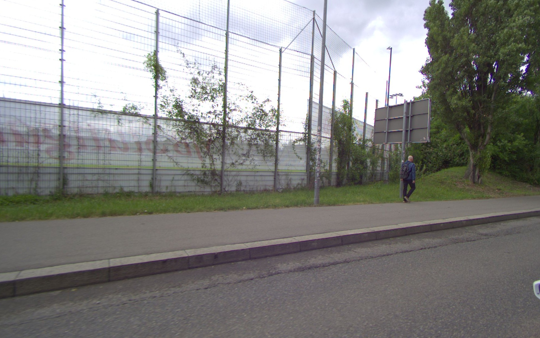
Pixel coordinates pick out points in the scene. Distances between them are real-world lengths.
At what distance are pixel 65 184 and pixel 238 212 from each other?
5.35 meters

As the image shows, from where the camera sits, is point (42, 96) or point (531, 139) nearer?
point (42, 96)

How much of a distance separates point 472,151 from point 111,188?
20884mm

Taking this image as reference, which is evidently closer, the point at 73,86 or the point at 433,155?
the point at 73,86

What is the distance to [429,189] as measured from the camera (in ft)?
50.9

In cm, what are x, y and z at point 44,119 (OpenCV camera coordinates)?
(-635, -133, 806)

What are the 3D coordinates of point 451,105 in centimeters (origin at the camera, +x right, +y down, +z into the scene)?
(1051, -355, 1640)

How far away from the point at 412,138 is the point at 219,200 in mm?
9180

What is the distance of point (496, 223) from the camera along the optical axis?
8.21m

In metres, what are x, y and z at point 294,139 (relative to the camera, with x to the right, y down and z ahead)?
(1.14, -1.28, 12.95)

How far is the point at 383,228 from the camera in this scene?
632cm

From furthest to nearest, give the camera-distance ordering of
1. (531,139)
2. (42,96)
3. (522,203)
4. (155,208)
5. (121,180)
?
(531,139) > (522,203) > (121,180) > (42,96) > (155,208)

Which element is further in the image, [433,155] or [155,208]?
[433,155]

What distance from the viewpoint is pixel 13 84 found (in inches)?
298

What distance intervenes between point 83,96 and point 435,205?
39.5 ft

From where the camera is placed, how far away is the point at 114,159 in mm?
9083

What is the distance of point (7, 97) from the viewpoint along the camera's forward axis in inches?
297

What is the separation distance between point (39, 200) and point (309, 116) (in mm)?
10228

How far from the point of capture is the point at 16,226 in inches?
205

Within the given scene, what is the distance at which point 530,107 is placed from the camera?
78.9 ft

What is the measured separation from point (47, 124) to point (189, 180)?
442 centimetres

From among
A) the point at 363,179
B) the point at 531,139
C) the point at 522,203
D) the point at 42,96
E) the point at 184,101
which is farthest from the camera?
the point at 531,139

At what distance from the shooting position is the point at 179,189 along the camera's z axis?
10.3m
